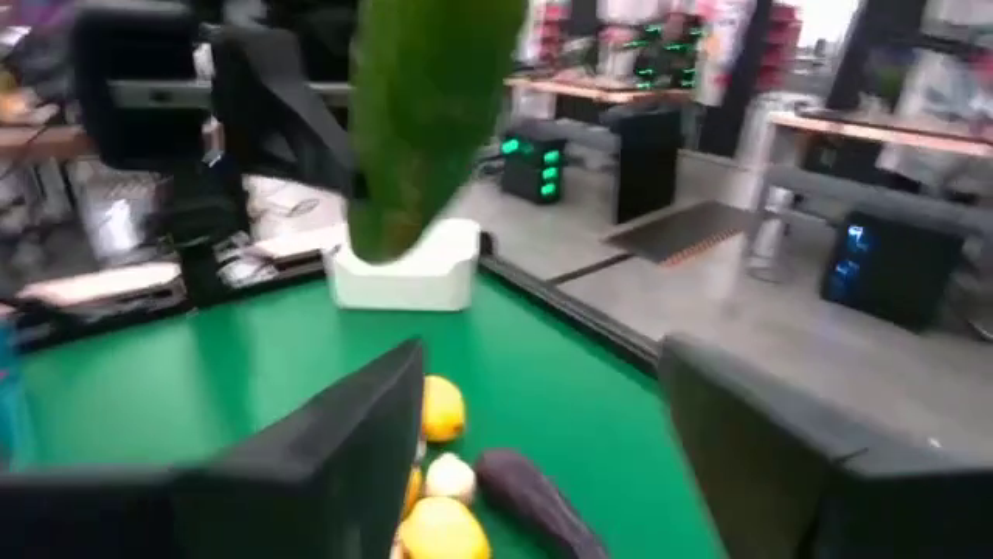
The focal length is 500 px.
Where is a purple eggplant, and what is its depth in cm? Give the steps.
Position in the image: (518, 489)
Endpoints: (527, 524), (559, 490)
Span in pixels = sqrt((559 - 527)^2 + (524 - 490)^2) = 47 px
Actual span ≈ 3.6 cm
Distance = focal length * actual span / span in pixels = 500 * 3.6 / 47 = 38.3 cm
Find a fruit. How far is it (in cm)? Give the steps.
Position in the image: (442, 413)
Endpoints: (443, 379), (443, 441)
Span in pixels = 441 - 379 = 62 px
Actual span ≈ 5.9 cm
Distance = focal length * actual span / span in pixels = 500 * 5.9 / 62 = 47.6 cm
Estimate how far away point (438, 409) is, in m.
0.48
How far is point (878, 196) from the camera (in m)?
2.27
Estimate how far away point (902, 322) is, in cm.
220.4
